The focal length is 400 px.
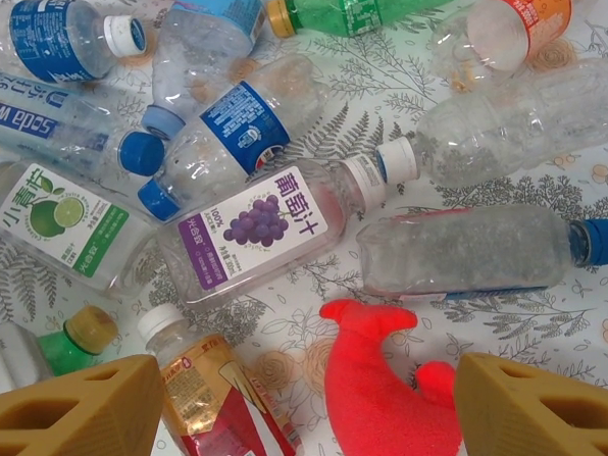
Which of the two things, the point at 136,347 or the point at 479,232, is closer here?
the point at 479,232

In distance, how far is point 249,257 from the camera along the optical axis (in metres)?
0.267

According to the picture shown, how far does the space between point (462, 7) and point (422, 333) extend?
277 millimetres

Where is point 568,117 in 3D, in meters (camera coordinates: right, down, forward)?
(0.167, -0.069, 0.250)

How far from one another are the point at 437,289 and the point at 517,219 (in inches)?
2.61

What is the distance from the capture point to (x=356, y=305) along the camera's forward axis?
10.50 inches

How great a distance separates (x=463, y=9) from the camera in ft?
1.016

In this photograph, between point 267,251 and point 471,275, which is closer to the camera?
point 471,275

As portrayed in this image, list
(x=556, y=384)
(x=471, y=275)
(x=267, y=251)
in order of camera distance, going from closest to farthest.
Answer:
(x=556, y=384) → (x=471, y=275) → (x=267, y=251)

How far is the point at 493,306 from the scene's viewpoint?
0.283 m

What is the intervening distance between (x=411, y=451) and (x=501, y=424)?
0.160 meters

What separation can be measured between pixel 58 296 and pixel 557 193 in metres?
0.393

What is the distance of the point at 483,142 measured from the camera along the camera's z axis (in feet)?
0.833

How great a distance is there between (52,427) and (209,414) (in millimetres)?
183

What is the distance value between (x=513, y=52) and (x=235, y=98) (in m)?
0.206

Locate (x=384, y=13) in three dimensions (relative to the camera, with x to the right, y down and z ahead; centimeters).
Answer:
(6.3, -16.9, 31.4)

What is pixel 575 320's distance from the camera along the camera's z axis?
10.82 inches

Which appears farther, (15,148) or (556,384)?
(15,148)

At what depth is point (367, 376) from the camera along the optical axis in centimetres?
24.1

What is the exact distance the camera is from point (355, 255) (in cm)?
30.2

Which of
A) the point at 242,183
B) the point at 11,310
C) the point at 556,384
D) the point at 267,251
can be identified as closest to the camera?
the point at 556,384

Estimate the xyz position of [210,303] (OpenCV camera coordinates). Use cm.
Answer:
(-7.0, 5.7, 30.2)

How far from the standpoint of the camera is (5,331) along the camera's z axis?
0.202 m
